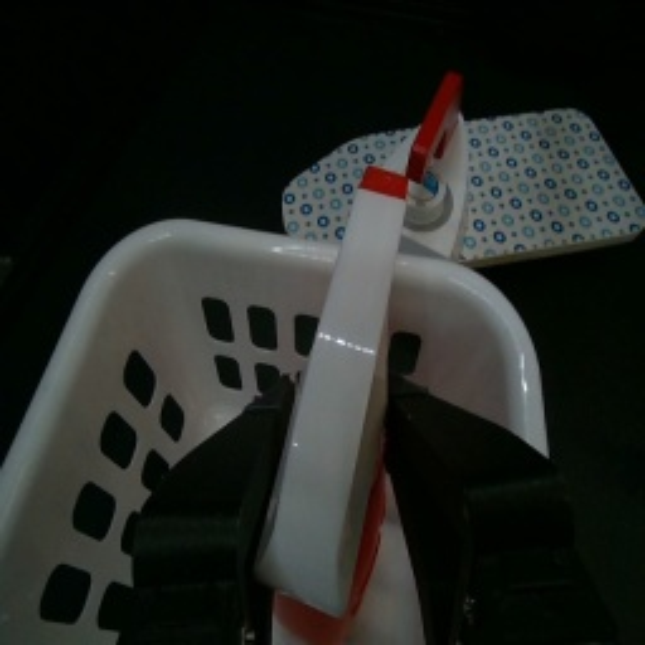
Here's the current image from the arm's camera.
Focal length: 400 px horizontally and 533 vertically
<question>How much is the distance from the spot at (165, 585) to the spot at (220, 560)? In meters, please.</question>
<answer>Roughly 0.010 meters</answer>
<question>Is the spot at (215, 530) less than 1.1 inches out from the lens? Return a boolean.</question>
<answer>False</answer>
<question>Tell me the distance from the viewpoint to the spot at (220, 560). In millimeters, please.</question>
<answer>Roughly 69 millimeters</answer>
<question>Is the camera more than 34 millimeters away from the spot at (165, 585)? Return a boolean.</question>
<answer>True</answer>
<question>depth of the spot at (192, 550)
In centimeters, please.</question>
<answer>Roughly 6.9 centimeters</answer>
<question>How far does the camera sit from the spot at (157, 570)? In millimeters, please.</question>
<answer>Roughly 69 millimeters</answer>
